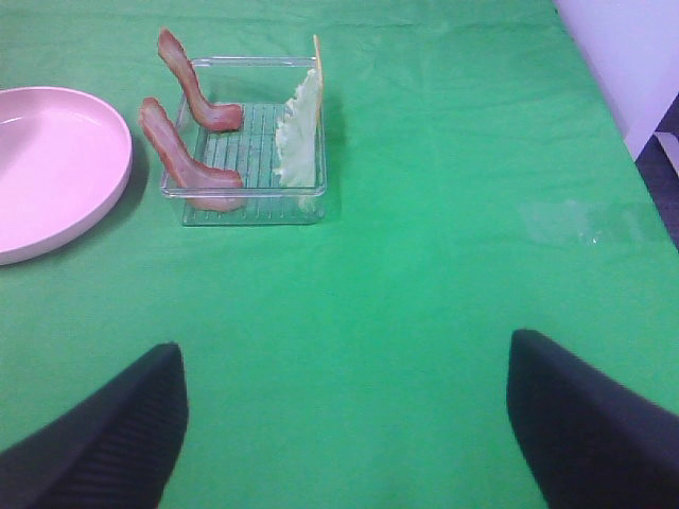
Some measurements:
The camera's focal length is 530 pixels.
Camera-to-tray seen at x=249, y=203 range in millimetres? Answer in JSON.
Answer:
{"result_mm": 451}
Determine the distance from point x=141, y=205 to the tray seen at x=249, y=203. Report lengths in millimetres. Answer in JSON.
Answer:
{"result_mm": 99}
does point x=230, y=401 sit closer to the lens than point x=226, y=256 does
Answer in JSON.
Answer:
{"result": true}
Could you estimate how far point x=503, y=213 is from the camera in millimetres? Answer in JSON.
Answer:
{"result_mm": 480}
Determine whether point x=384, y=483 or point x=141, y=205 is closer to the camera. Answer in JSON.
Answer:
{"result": "point x=384, y=483"}
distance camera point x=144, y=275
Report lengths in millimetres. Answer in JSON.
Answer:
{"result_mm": 423}
